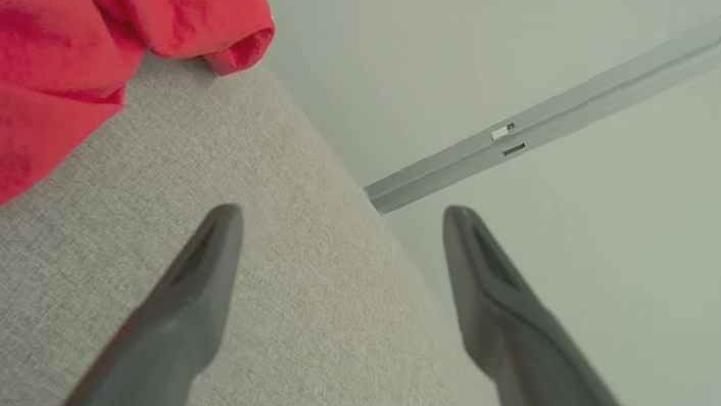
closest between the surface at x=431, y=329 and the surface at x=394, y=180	the surface at x=431, y=329
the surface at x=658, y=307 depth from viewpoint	971 mm
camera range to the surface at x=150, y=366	69 mm
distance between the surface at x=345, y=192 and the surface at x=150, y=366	366 mm
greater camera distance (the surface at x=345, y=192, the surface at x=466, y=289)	the surface at x=345, y=192
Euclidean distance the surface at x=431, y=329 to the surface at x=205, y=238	402 mm
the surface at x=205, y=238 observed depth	93 mm
